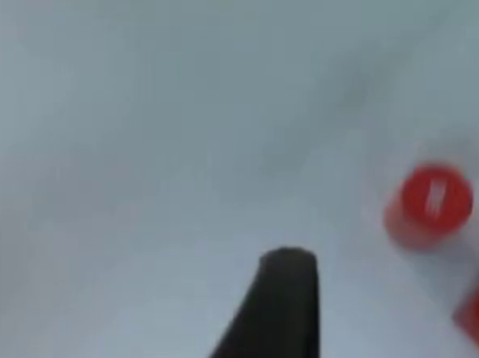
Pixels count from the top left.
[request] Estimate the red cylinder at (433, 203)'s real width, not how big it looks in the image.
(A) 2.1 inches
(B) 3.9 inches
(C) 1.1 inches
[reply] (C) 1.1 inches
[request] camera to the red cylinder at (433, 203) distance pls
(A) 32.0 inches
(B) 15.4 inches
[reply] (B) 15.4 inches
